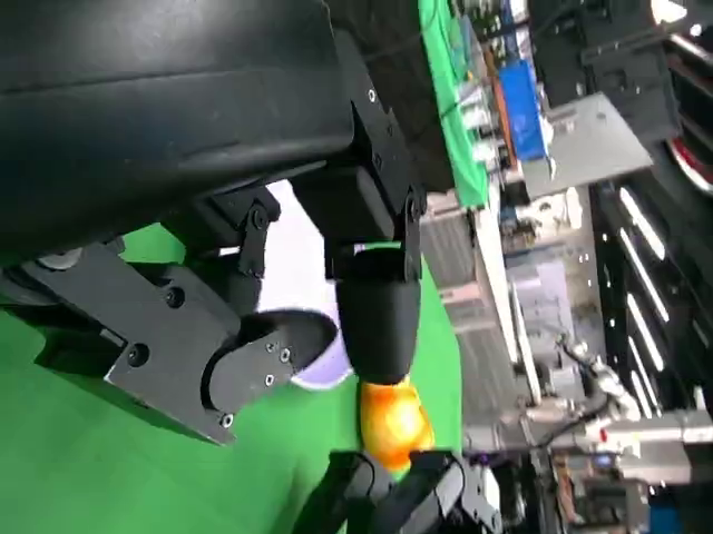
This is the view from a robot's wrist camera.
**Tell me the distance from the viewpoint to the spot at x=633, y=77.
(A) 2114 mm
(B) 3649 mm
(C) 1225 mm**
(A)

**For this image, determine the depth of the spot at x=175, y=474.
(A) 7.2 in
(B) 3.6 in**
(A)

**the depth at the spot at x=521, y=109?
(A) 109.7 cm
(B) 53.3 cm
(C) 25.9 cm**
(A)

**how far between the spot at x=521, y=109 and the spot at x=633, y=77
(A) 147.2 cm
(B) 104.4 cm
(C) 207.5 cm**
(A)

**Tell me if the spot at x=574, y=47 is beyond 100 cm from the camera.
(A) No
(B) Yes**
(B)

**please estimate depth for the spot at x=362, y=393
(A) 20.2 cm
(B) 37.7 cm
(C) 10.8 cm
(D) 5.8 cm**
(B)

